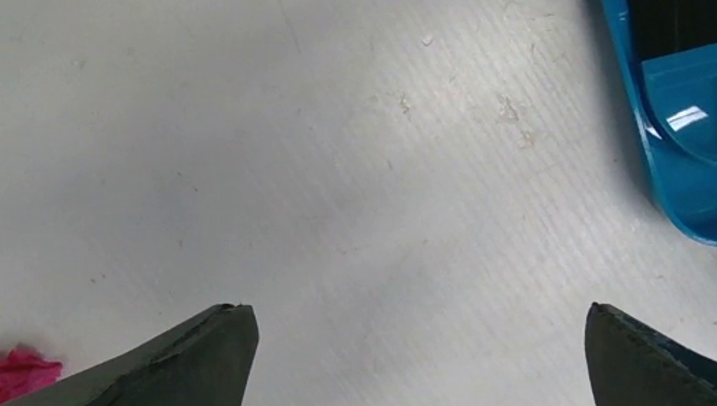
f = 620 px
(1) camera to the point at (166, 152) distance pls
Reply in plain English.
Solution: The camera depth at the point at (166, 152) is 9.8 in.
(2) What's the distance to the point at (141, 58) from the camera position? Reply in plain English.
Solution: The camera's distance to the point at (141, 58) comes out to 9.6 in.
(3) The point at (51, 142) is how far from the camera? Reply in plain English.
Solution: Along the camera's viewing axis, the point at (51, 142) is 9.7 in out.
